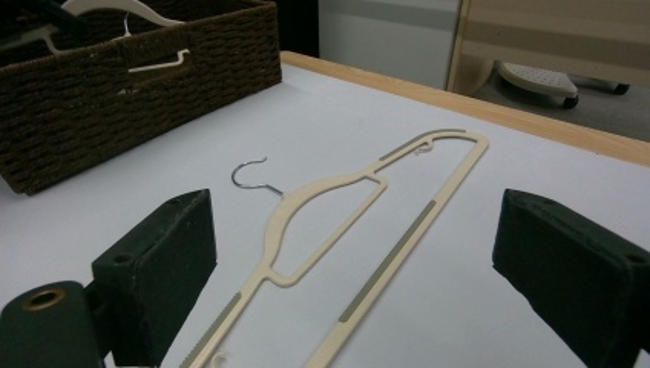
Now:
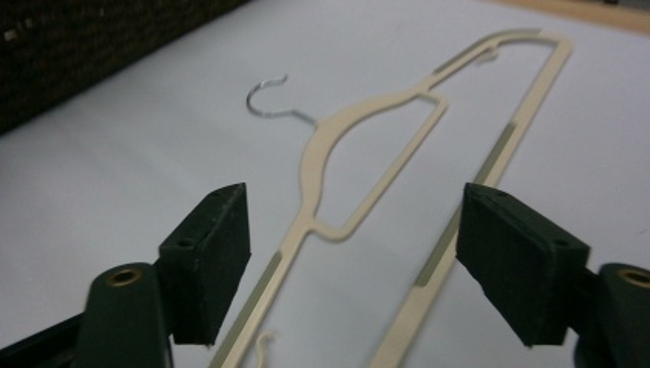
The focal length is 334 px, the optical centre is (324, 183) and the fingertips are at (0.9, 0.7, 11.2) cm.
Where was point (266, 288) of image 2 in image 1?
[225, 319]
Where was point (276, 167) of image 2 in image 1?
[247, 228]
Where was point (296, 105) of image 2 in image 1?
[270, 181]
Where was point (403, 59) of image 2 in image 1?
[359, 147]
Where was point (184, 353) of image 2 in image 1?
out of view
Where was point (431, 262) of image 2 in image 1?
[354, 303]
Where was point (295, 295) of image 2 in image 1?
[247, 326]
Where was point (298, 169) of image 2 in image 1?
[263, 230]
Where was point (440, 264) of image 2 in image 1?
[361, 305]
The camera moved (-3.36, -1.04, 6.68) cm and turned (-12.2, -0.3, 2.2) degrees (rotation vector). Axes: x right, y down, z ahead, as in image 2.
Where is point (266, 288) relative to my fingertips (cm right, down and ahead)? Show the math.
Match in image 1: (225, 319)
Lens distortion: small
With the camera's turn undone = (225, 319) rotated by (12.2, 0.3, -2.2) degrees = (236, 245)
Disparity in y = 245 − 288 = -43 px
Pixels from centre = 245 − 183 = 62 px
Depth = (focal length × move down − pixels from centre × move ahead) ÷ disparity = (334 × (-1.04) − 62 × 6.68) ÷ (-43) = (-347.36 − 414.16) ÷ (-43) = -761.52 ÷ (-43) = 17.7 cm
Right of the camera = (x − centre x) × depth ÷ focal length = (266 − 324) × 17.7 ÷ 334 = -3.1 cm
Down from the camera = (y − centre y) × depth ÷ focal length = (288 − 183) × 17.7 ÷ 334 = 5.6 cm
Offset = (right, down, depth) − fingertips = (-3.1, 5.6, 17.7) − (0.9, 0.7, 11.2) = (-4.0, 4.9, 6.5) cm
Would closing now pinch that exact spot? no
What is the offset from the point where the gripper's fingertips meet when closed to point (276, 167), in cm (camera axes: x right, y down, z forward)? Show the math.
Match in image 1: (247, 228)
Lens distortion: small
With the camera's turn undone = (247, 228) rotated by (12.2, 0.3, -2.2) degrees = (250, 159)
Disparity in x = 250 − 276 = -26 px
Pixels from centre = 250 − 324 = -74 px
Depth = (focal length × move right − pixels from centre × move ahead) ÷ disparity = (334 × (-3.36) − (-74) × 6.68) ÷ (-26) = (-1122.24 − (-494.32)) ÷ (-26) = -627.92 ÷ (-26) = 24.2 cm
Right of the camera = (x − centre x) × depth ÷ focal length = (276 − 324) × 24.2 ÷ 334 = -3.5 cm
Down from the camera = (y − centre y) × depth ÷ focal length = (167 − 183) × 24.2 ÷ 334 = -1.2 cm
Offset = (right, down, depth) − fingertips = (-3.5, -1.2, 24.2) − (0.9, 0.7, 11.2) = (-4.4, -1.9, 13.0) cm
Would closing now pinch that exact spot? no
